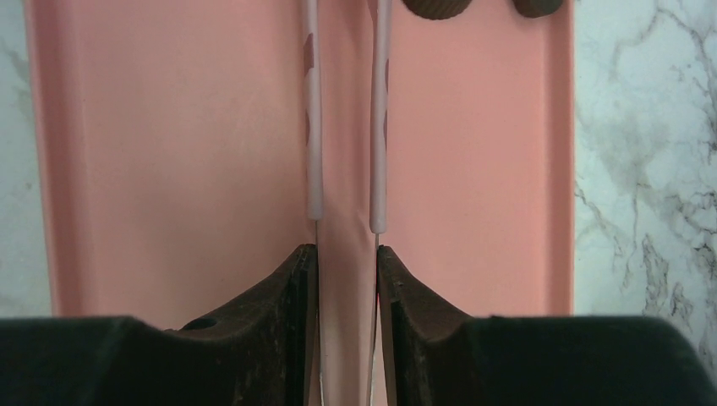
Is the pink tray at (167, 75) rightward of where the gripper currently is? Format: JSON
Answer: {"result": false}
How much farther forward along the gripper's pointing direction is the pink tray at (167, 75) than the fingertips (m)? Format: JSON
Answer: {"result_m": 0.047}
